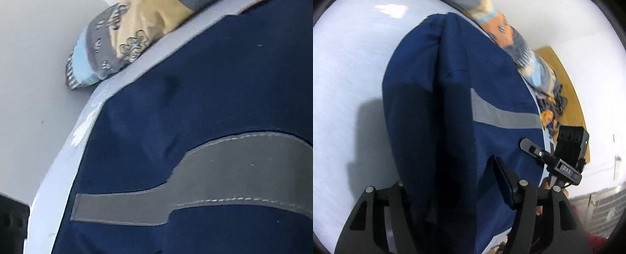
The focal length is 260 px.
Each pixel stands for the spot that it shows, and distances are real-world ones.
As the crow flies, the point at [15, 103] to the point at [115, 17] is 19 in.
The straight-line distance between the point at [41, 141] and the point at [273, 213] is 37 in.
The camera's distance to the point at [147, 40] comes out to 26 in.
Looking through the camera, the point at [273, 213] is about 3 in away.
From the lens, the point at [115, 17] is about 28 in away.
